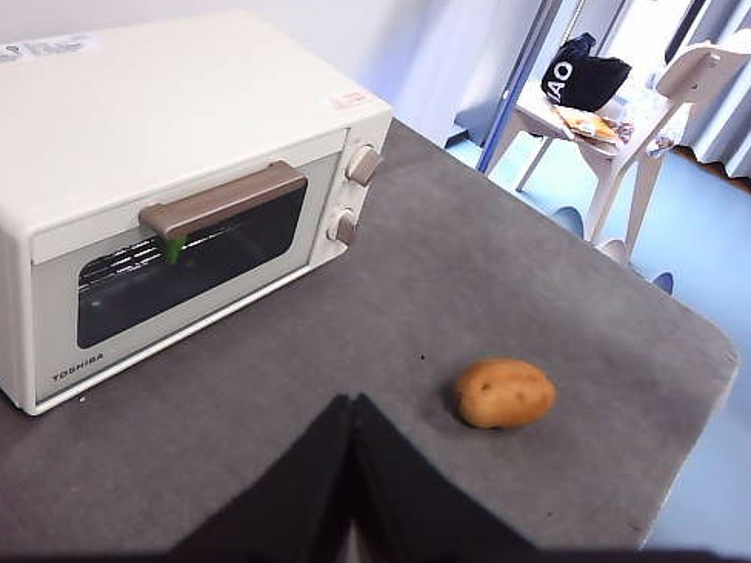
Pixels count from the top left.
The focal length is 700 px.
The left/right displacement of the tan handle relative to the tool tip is 11.5 cm to the left.
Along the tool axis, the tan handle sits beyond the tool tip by 33.8 cm.
